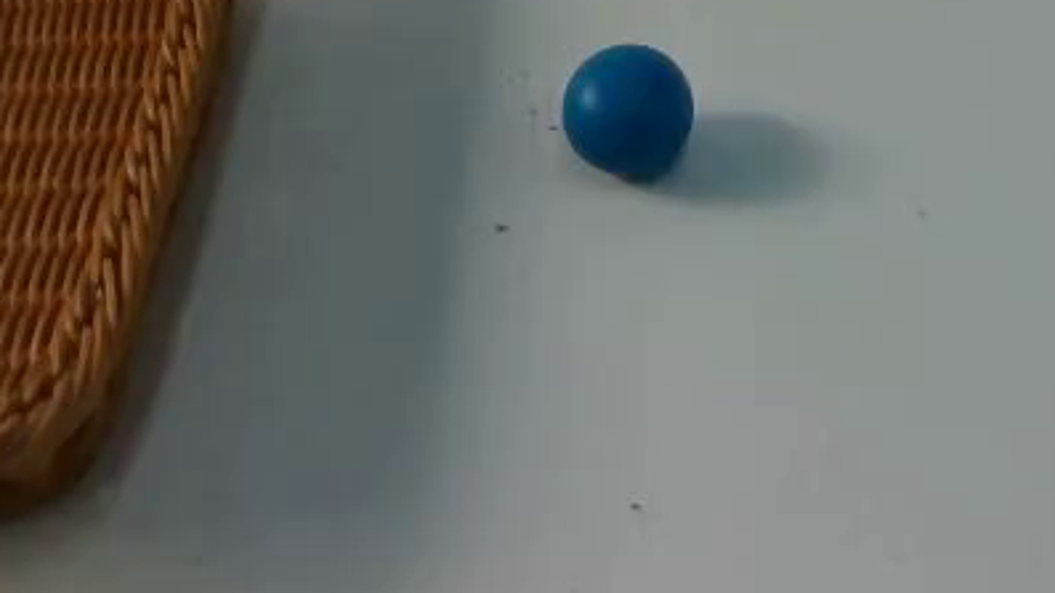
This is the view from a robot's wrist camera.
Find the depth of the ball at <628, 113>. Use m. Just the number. 0.499
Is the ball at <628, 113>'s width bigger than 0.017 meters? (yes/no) yes
